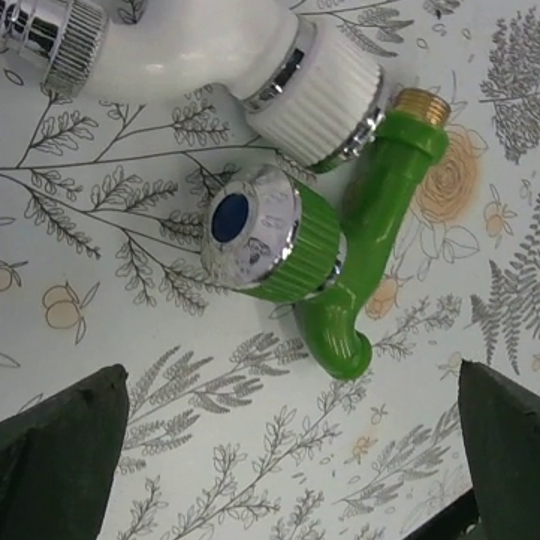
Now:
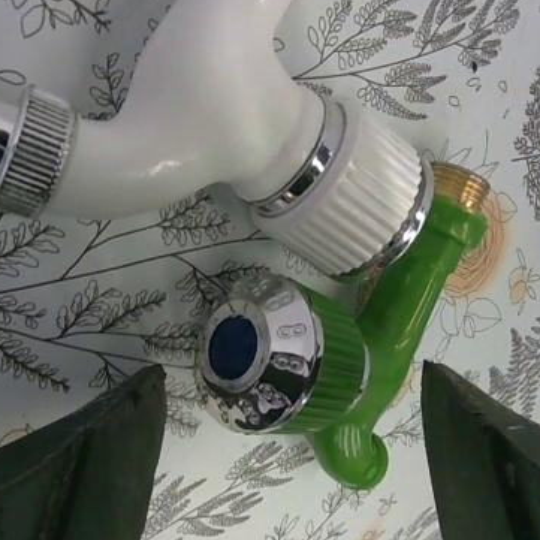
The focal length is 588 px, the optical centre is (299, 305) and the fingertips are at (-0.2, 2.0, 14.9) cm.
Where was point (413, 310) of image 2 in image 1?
[387, 211]
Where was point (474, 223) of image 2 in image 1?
[438, 138]
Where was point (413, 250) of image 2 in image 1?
[384, 159]
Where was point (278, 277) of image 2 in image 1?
[268, 165]
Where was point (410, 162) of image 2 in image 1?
[370, 67]
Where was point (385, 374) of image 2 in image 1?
[363, 263]
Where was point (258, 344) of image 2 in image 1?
[249, 212]
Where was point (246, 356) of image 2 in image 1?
[239, 222]
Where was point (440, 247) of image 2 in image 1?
[407, 157]
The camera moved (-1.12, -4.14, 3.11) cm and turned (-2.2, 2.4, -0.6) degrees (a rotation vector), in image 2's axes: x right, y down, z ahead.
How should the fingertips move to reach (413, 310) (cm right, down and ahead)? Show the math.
Match in image 1: (387, 211)
Lens distortion: small
Without the rotation = (387, 211) rotated by (2.2, -2.4, 0.6) degrees = (364, 189)
Parallax in y = 189 - 310 = -121 px
Pixels from centre = 189 - 305 = -116 px
Depth = (focal length * move down - pixels from centre * move ahead) / parallax = (588 * (-4.14) - (-116) * 3.11) / (-121) = (-2434.32 - (-360.76)) / (-121) = -2073.56 / (-121) = 17.1 cm
Right of the camera = (x - centre x) * depth / focal length = (413 - 299) * 17.1 / 588 = 3.3 cm
Down from the camera = (y - centre y) * depth / focal length = (310 - 305) * 17.1 / 588 = 0.1 cm
Offset = (right, down, depth) - fingertips = (3.3, 0.1, 17.1) - (-0.2, 2.0, 14.9) = (3.5, -1.9, 2.2) cm
Is that point where the fingertips would close? no
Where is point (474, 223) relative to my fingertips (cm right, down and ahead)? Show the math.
Match in image 1: (438, 138)
Lens distortion: small
Without the rotation = (438, 138) rotated by (2.2, -2.4, 0.6) degrees = (416, 116)
Parallax in y = 116 - 223 = -107 px
Pixels from centre = 116 - 305 = -189 px
Depth = (focal length * move down - pixels from centre * move ahead) / parallax = (588 * (-4.14) - (-189) * 3.11) / (-107) = (-2434.32 - (-587.79)) / (-107) = -1846.53 / (-107) = 17.3 cm
Right of the camera = (x - centre x) * depth / focal length = (474 - 299) * 17.3 / 588 = 5.1 cm
Down from the camera = (y - centre y) * depth / focal length = (223 - 305) * 17.3 / 588 = -2.4 cm
Offset = (right, down, depth) - fingertips = (5.1, -2.4, 17.3) - (-0.2, 2.0, 14.9) = (5.3, -4.4, 2.4) cm
Is that point where the fingertips would close? no
